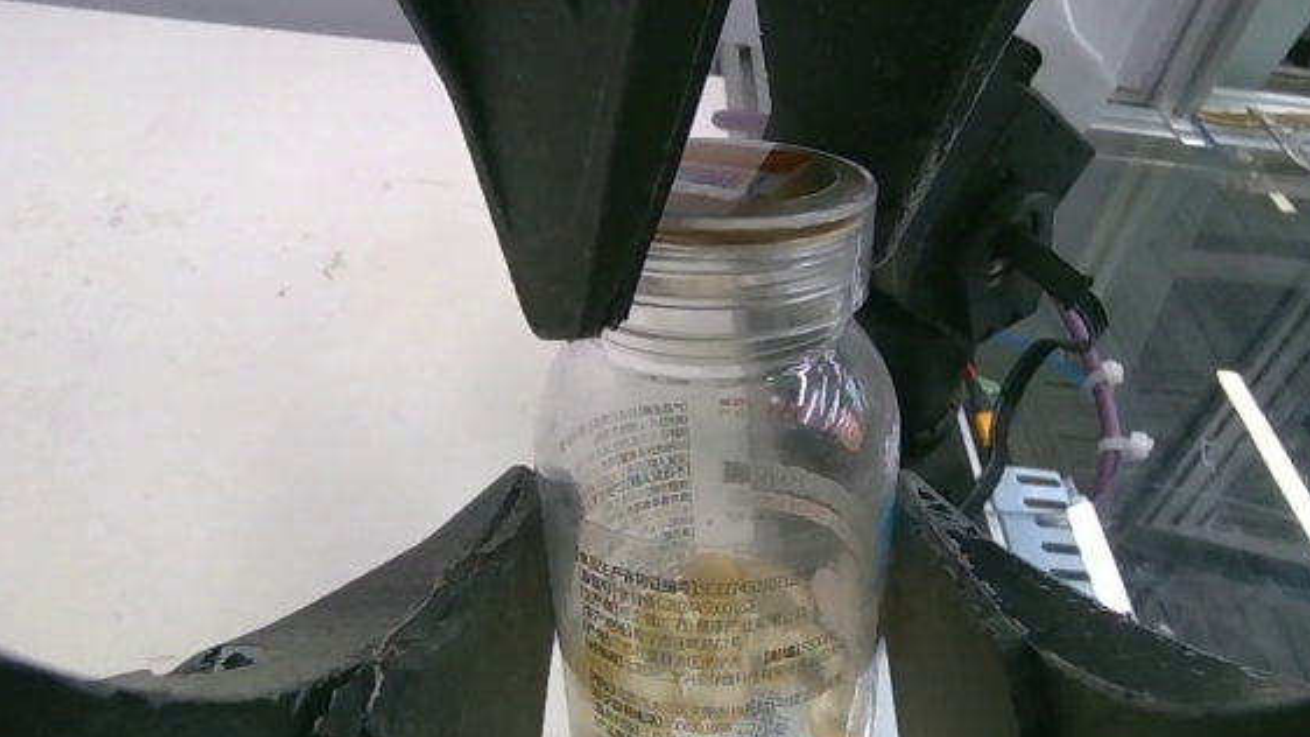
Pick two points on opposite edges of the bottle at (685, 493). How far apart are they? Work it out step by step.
Actual size ~ 4.6 cm
Edge pixels: (541, 484), (890, 506)
Size in the image = sqrt((890 - 541)**2 + (506 - 484)**2) = 350 px
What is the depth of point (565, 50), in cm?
7.4
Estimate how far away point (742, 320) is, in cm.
10.0
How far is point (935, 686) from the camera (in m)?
0.106
